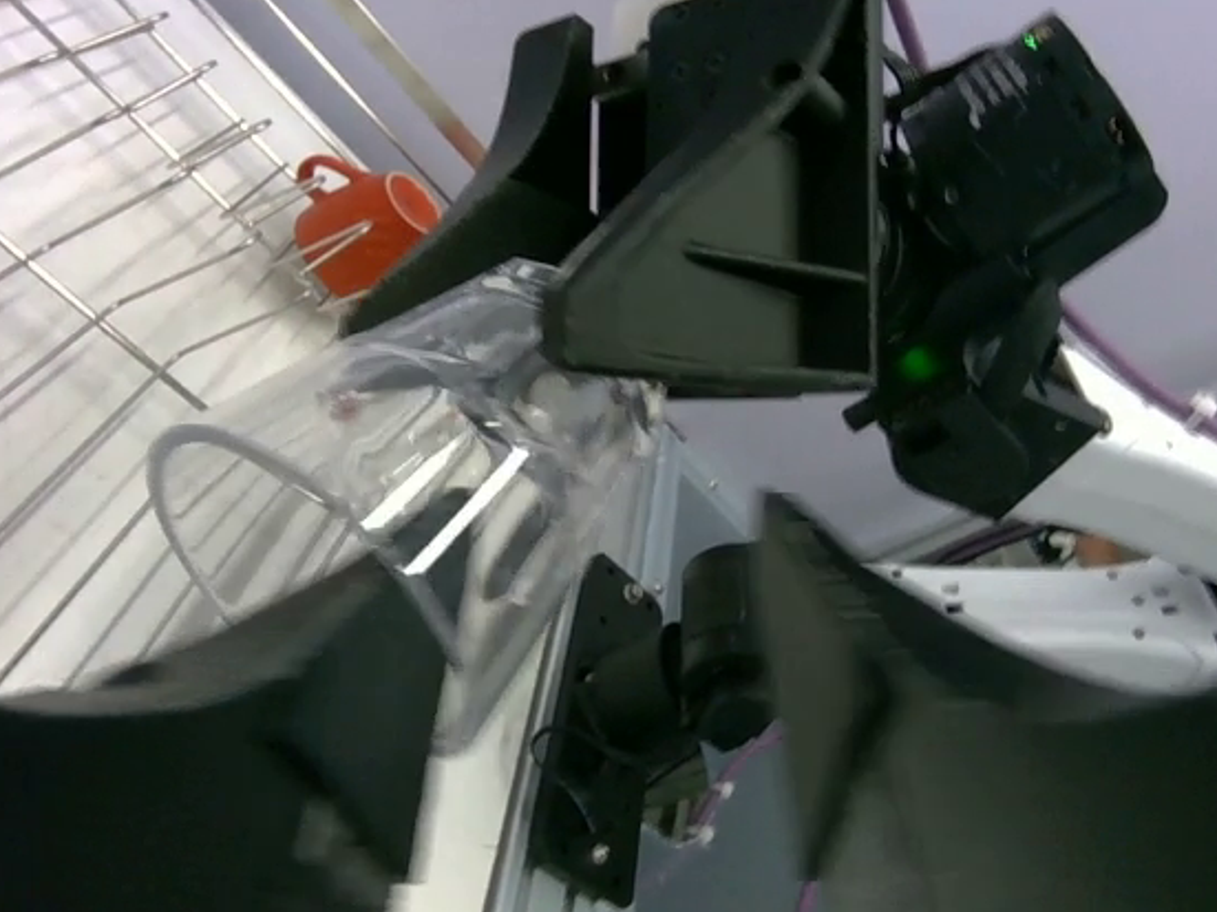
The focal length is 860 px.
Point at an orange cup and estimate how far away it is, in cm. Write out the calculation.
Pixel: (358, 228)
Edge pixels: (303, 259), (389, 173)
Size in the image = sqrt((389 - 303)^2 + (259 - 173)^2) = 122 px
True size ≈ 6.3 cm
Depth = focal length * true size / size in the image = 860 * 6.3 / 122 = 44.4 cm
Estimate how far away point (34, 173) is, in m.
0.369
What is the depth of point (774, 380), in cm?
17.7
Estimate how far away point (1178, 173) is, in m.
0.584
